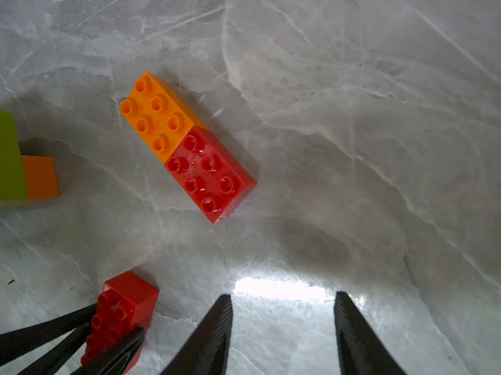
To drag the orange lego brick @ column 39, row 169 away from the small orange plastic brick @ column 157, row 112, should I pull it leftward in the picture? yes
If this photo were rotated 90 degrees counterclockwise, would the orange lego brick @ column 39, row 169 be above or below the small orange plastic brick @ column 157, row 112? below
Plotting raw top-origin pixel (x, y) centers on a standard y-up chart, which point sits nearer the chart's top, the small orange plastic brick @ column 157, row 112 or the orange lego brick @ column 39, row 169? the orange lego brick
